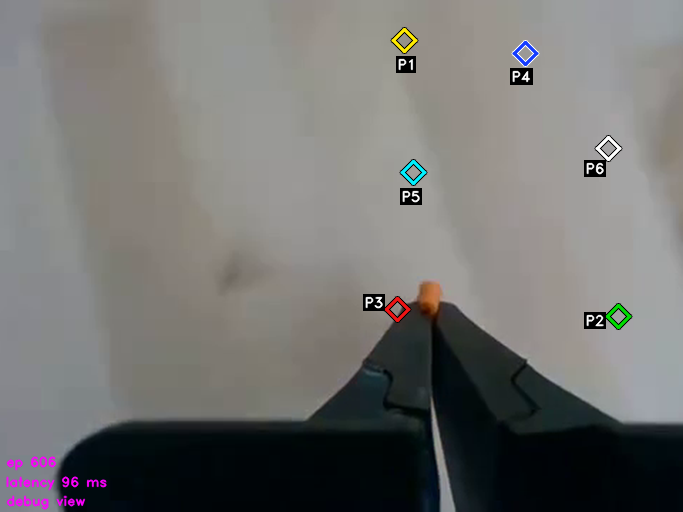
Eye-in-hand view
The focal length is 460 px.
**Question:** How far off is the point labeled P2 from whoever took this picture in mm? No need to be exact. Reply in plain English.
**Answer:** 183 millimetres, roughly.

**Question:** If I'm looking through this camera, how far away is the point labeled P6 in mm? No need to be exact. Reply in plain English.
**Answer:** Approximately 194 millimetres.

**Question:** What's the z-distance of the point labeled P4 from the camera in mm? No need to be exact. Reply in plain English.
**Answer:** Its depth is about 202 millimetres.

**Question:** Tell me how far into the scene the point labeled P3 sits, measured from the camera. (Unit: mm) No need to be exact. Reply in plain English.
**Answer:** The point labeled P3 sits about 186 millimetres away.

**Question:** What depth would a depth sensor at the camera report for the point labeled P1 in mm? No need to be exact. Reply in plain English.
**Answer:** 204 millimetres from the camera.

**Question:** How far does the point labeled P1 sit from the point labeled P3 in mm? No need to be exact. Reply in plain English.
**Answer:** Close to 118 millimetres.

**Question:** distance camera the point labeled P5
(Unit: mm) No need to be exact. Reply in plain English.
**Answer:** Approximately 195 millimetres.

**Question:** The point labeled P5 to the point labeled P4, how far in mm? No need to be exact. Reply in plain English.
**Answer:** The distance is about 77 millimetres.

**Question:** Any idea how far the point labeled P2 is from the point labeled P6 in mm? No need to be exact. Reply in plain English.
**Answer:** Close to 73 millimetres.

